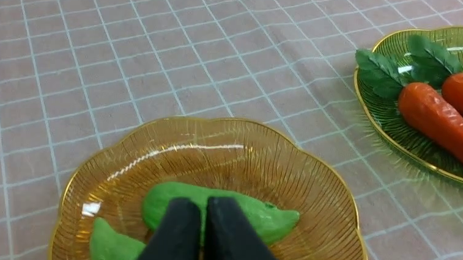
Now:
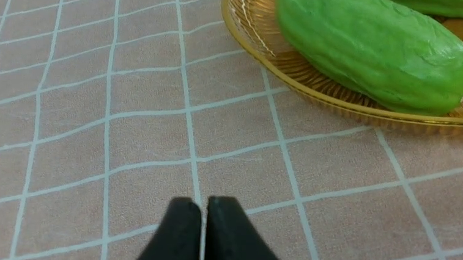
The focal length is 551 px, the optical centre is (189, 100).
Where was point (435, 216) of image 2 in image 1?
out of view
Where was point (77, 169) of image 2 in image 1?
out of view
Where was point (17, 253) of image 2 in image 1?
out of view
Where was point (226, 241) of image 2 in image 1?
on the gripper
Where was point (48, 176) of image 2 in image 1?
out of view
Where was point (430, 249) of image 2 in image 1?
out of view
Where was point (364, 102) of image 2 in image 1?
out of view
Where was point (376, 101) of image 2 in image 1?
out of view
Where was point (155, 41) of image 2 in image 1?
out of view
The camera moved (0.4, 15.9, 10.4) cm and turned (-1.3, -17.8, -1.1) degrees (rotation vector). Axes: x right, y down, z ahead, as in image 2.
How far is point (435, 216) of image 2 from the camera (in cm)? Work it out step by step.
In image 1: out of view, so can't triangulate
Depth by eye: about 23.8 cm
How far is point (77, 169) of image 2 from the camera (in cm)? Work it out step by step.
In image 1: out of view, so can't triangulate
Depth by eye: about 30.1 cm
